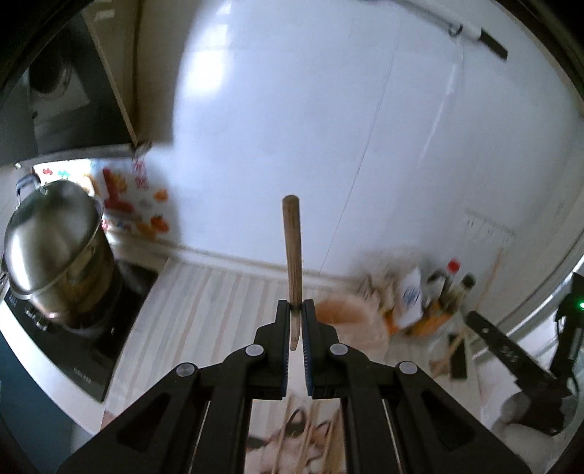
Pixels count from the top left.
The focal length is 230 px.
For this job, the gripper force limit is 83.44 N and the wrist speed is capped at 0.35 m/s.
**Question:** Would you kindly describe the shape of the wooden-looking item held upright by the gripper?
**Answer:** It is long and thin, with a slightly wider, rounded top end.

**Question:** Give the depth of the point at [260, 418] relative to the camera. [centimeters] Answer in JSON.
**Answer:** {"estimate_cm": 33.9}

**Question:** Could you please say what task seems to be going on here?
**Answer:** The gripper seems to be moving a long, thin utensil near a container on a kitchen counter.

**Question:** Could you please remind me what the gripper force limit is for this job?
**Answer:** 83.44 N

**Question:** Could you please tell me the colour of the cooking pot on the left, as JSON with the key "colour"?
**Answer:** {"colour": "silver"}

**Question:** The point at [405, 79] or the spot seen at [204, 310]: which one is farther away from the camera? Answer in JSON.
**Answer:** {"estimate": "spot seen at [204, 310]"}

